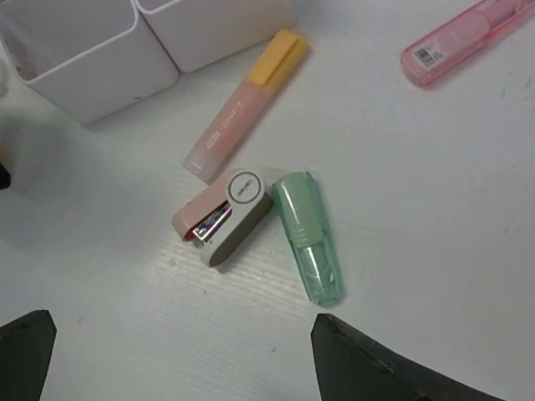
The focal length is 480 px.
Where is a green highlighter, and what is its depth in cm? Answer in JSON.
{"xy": [294, 193], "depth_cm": 29.7}
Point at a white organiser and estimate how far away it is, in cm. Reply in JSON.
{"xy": [40, 13], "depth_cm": 31.9}
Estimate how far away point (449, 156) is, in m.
0.282
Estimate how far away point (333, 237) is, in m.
0.298
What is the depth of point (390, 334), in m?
0.277
